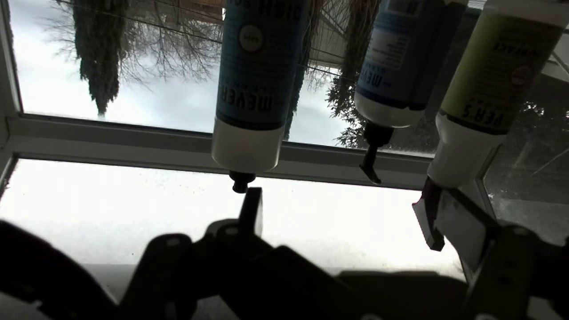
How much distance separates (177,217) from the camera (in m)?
0.545

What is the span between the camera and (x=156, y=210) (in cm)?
54.3

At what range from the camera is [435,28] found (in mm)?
255

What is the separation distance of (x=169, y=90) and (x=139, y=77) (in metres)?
0.051

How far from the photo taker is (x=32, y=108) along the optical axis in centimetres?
54.4

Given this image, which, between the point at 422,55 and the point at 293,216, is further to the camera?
the point at 293,216

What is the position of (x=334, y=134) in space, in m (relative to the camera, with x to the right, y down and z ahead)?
(0.096, -0.052, 0.648)

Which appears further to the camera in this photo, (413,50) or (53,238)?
(53,238)

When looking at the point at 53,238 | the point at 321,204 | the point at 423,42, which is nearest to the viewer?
the point at 423,42

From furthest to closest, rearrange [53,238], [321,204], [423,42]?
[321,204] > [53,238] > [423,42]

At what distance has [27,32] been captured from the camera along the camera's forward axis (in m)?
0.490

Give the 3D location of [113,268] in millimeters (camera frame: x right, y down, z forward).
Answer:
(-251, 156, 473)

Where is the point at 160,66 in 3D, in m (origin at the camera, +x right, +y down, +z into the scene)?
(-0.212, -0.160, 0.550)

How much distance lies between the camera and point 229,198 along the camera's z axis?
1.926 feet

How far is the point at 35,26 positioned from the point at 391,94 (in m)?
0.529

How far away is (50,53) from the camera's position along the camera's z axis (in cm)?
51.5

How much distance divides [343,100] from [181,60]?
0.975ft

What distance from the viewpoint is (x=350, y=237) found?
0.586 m

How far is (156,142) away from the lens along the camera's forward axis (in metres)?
0.579

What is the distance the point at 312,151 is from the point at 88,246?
40.6 cm

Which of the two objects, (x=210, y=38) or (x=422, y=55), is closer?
(x=422, y=55)

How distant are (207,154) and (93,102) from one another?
0.693 ft

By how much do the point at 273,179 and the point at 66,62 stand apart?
39.5 centimetres
